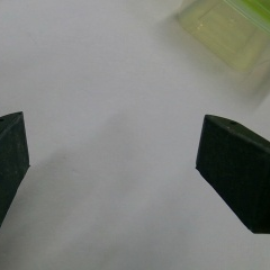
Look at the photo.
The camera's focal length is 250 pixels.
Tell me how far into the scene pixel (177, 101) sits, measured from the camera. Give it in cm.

19.1 centimetres

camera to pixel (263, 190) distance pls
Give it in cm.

8.1 centimetres

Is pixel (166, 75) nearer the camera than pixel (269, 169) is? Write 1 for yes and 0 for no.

0

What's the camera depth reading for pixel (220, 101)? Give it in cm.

21.2 centimetres

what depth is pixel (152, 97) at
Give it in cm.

18.2 centimetres

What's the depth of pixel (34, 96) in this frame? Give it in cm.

14.1 centimetres

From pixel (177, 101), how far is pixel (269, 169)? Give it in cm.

11.7 centimetres

